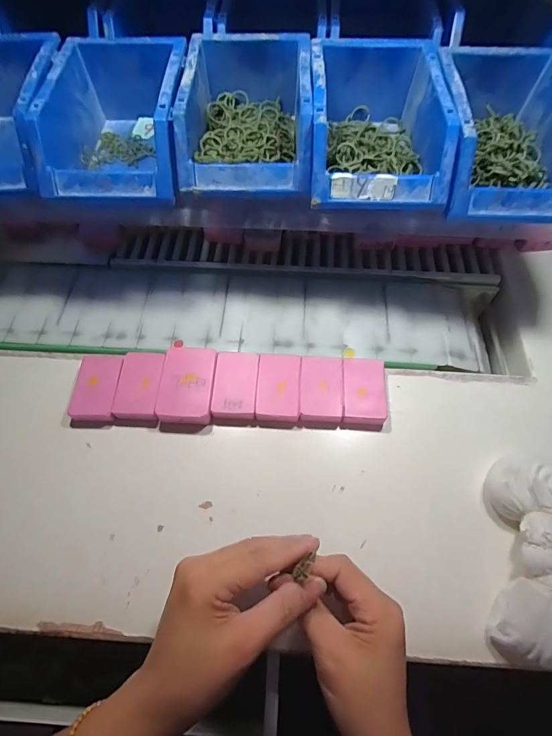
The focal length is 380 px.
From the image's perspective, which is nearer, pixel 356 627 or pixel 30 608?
pixel 356 627

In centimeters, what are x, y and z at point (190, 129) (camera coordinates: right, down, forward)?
(-7.8, -21.7, 35.0)

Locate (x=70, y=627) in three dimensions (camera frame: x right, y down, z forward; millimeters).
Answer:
(-168, 212, 313)

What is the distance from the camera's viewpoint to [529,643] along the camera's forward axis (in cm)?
28.3

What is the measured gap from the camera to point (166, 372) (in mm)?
393

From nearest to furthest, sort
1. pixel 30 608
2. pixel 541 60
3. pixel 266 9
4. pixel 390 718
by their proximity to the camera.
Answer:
pixel 390 718 → pixel 30 608 → pixel 541 60 → pixel 266 9

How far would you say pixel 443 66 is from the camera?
35.9 centimetres

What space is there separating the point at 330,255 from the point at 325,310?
0.095 m

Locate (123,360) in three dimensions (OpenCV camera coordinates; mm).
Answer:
(-162, -8, 407)

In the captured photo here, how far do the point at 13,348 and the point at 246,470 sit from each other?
29.8cm

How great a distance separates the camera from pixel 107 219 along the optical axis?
0.491 metres

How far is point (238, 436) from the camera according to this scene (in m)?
0.385

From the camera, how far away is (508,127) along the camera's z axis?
0.386m

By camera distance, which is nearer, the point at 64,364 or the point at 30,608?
the point at 30,608

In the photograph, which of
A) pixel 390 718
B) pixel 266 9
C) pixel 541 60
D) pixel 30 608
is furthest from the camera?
pixel 266 9

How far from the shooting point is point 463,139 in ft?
1.047

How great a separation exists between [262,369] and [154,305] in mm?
159

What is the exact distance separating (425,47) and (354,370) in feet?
1.052

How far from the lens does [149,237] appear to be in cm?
51.5

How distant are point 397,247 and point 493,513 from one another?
0.332 m

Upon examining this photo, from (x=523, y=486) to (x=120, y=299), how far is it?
1.505ft

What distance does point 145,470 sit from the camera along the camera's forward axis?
0.372 metres

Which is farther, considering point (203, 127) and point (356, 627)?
point (203, 127)
